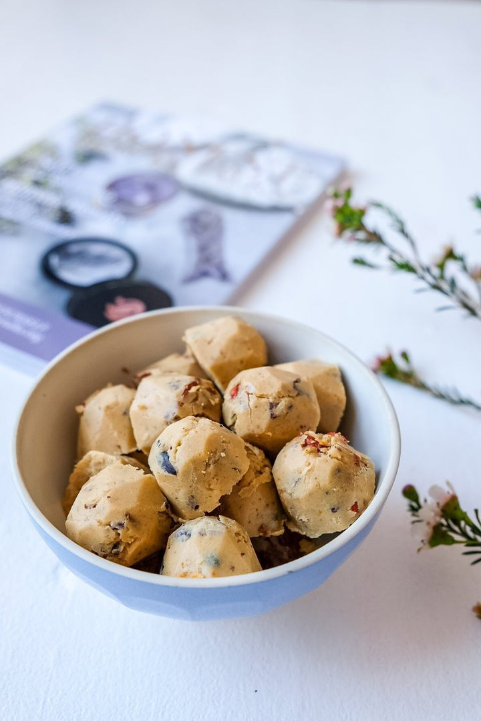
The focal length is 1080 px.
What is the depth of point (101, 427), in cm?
44.0
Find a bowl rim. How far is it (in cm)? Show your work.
Position in the image: (221, 579)
Opposite edges: (14, 478), (400, 452)
Apparent span = √((400 - 14)² + (478 - 452)²) = 387 px
Physical span ≈ 13.7 cm
Distance from the camera = focal length · physical span / apparent span = 1080 · 13.7 / 387 = 38.2 cm
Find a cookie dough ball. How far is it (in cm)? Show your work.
Position in the image: (323, 483)
Opposite edges: (305, 433), (339, 530)
Apparent span = √((339 - 305)² + (530 - 433)²) = 103 px
Physical span ≈ 3.8 cm
Distance from the camera = focal length · physical span / apparent span = 1080 · 3.8 / 103 = 39.8 cm
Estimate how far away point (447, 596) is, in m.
0.433
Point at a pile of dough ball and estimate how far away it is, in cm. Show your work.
Position in the image: (216, 461)
Opposite edges: (65, 492), (342, 435)
Apparent span = √((342 - 65)² + (492 - 435)²) = 283 px
Physical span ≈ 10.8 cm
Distance from the camera = focal length · physical span / apparent span = 1080 · 10.8 / 283 = 41.2 cm
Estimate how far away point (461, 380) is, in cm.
53.8
